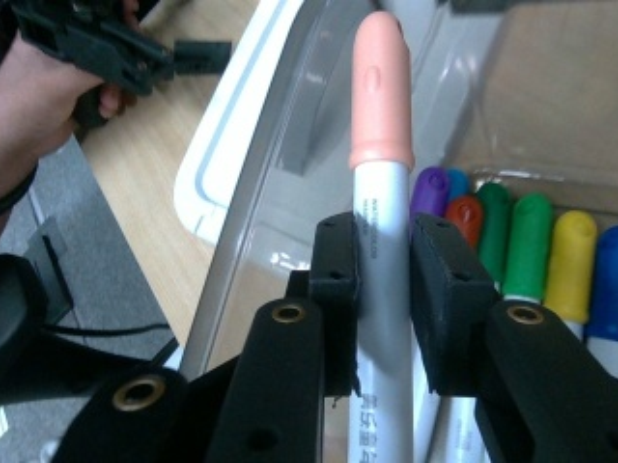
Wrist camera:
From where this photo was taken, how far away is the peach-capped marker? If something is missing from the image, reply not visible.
102 mm or so.
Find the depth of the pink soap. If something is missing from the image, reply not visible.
not visible
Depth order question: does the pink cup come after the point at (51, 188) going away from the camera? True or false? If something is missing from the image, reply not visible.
not visible
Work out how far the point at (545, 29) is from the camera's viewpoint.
Looks like 215 mm.
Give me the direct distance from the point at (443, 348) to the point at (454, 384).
Roughly 8 mm in a straight line.
